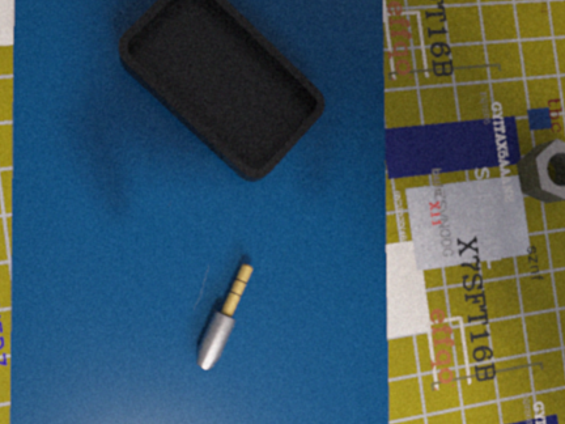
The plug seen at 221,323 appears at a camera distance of 26.4cm.
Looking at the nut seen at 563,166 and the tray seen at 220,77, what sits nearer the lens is the tray.
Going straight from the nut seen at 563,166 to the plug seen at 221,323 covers 23.2cm.
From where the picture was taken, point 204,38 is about 28.7cm away.
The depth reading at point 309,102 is 29.8cm.
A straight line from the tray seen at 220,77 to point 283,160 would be 5.8cm long.
